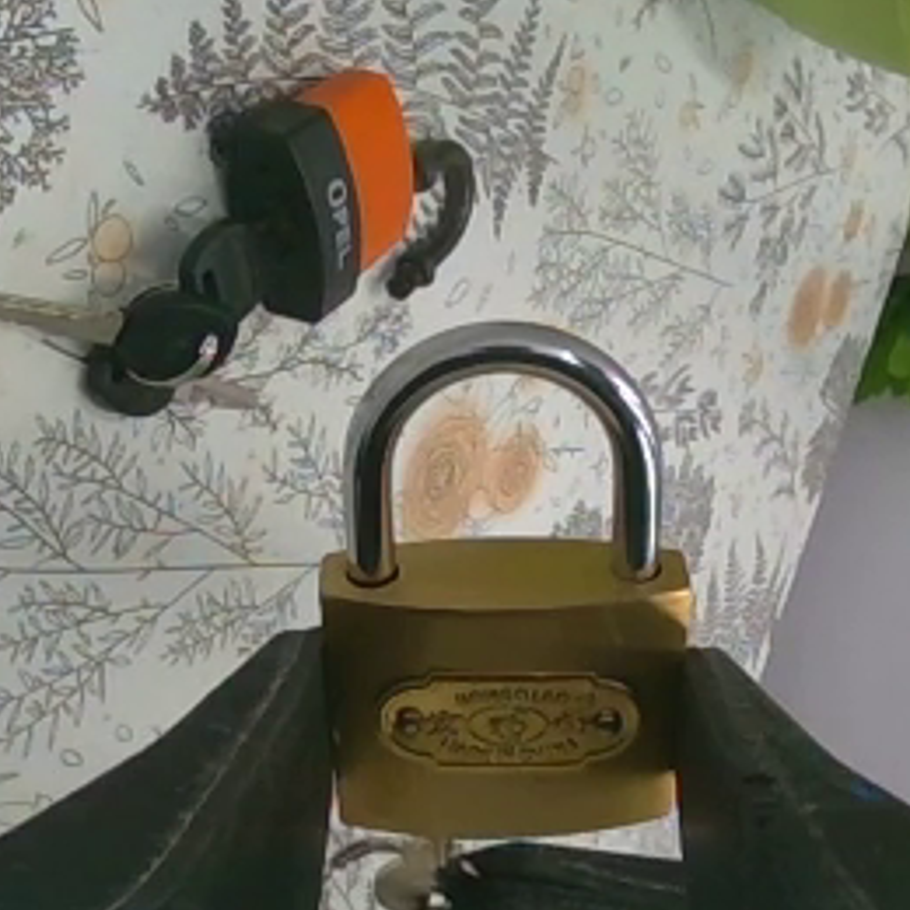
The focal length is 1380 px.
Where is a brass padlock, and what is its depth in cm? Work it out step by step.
Location: (498, 670)
Edges: (324, 589), (687, 570)
Size in the image = sqrt((687 - 324)^2 + (589 - 570)^2) = 363 px
True size: about 3.7 cm
Depth = focal length * true size / size in the image = 1380 * 3.7 / 363 = 14.1 cm
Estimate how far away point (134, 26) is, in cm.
26.5
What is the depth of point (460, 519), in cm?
42.6
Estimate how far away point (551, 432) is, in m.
0.458
